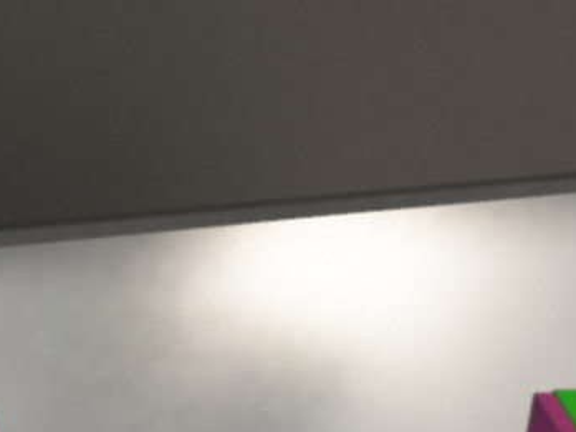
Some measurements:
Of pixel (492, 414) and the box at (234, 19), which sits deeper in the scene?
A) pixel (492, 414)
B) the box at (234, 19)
A
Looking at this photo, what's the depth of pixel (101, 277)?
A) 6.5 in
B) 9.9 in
A
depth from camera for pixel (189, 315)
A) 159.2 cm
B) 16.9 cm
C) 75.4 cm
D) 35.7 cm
B
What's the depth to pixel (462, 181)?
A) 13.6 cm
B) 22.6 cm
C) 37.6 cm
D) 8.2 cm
D
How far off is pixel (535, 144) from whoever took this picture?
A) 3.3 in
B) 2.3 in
A
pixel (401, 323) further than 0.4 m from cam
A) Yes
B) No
B
